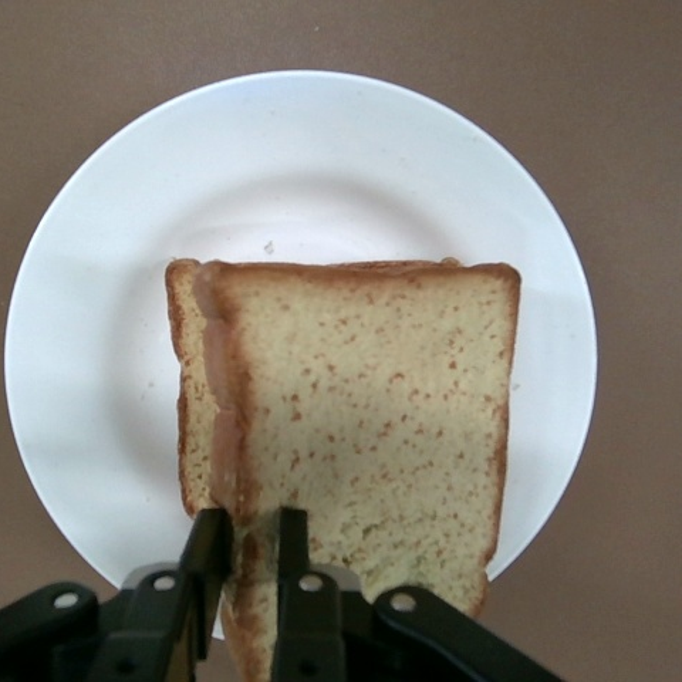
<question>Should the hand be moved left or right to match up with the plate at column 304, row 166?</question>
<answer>Right.</answer>
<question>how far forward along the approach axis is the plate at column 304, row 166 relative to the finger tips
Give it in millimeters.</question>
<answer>63 mm.</answer>
